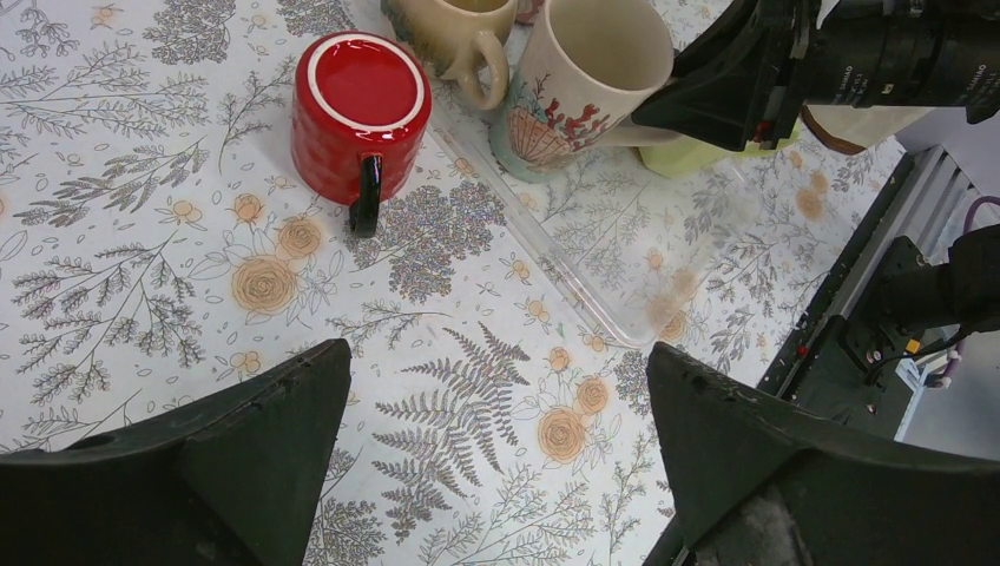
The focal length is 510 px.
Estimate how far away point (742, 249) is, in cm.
50.8
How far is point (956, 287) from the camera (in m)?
0.466
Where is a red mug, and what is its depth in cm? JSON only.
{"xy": [362, 87], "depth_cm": 30.7}
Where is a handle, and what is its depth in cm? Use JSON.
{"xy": [362, 221], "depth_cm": 32.8}
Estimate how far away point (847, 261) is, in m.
0.565
